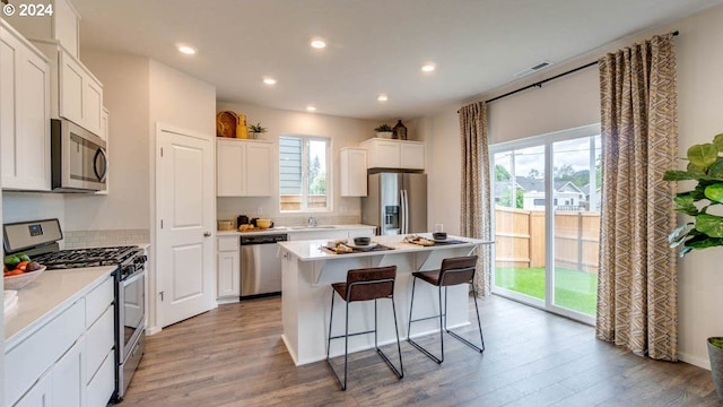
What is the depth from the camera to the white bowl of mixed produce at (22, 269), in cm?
168.6
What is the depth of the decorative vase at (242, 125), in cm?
472.7
